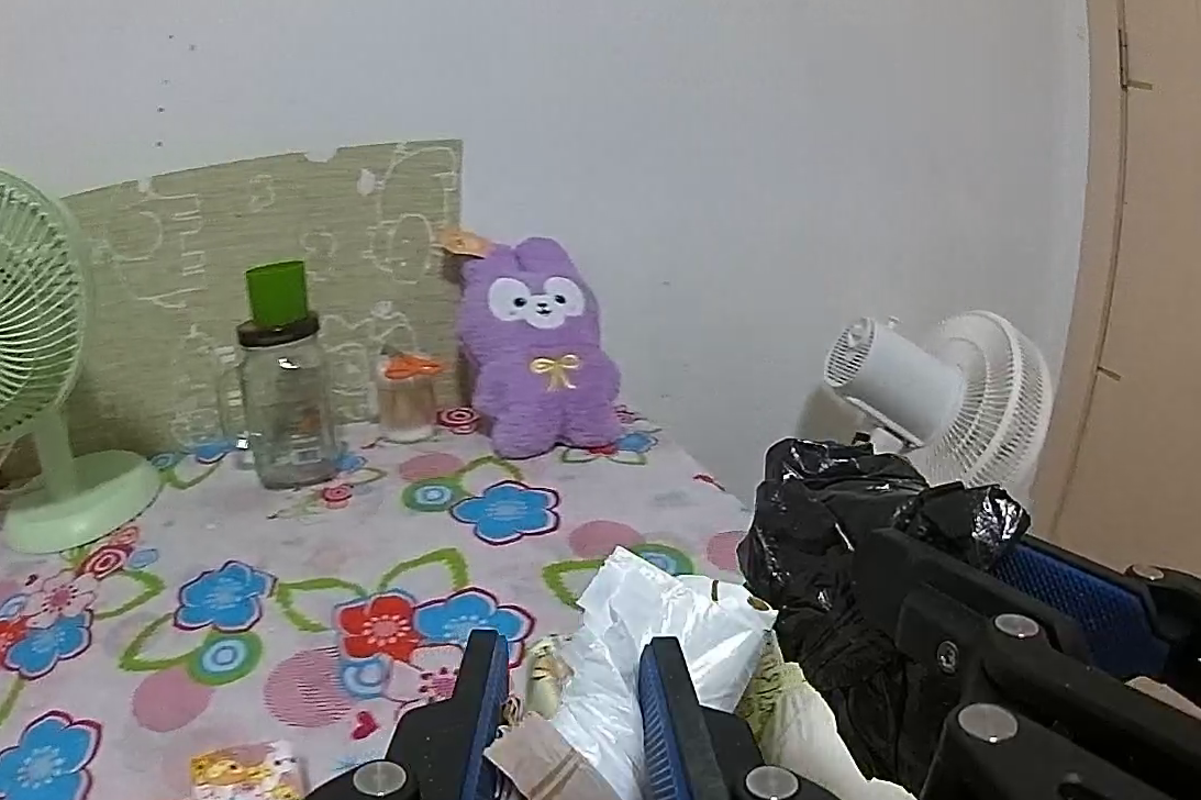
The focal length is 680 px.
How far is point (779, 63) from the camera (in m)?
0.659
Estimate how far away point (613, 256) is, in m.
0.708
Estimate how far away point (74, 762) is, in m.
0.269
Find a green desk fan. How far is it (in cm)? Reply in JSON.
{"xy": [1, 291], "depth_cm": 33.1}
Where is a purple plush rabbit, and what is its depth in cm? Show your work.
Position in the image: (526, 325)
Edge pixels: (472, 361), (599, 335)
Apparent span = sqrt((599 - 472)^2 + (361 - 335)^2) = 130 px
Real span ≈ 12.0 cm
Distance = focal length * real span / apparent span = 680 * 12.0 / 130 = 62.8 cm
